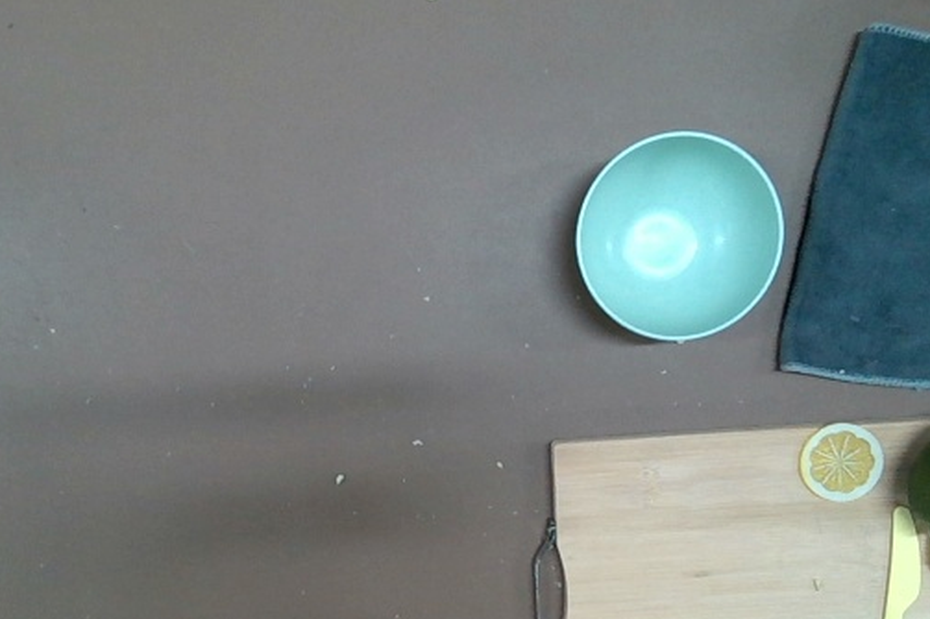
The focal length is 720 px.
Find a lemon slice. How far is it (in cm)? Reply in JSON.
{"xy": [844, 462], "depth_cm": 51.2}
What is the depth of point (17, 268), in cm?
53.8
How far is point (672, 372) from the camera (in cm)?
52.6
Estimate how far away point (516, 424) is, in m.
0.536
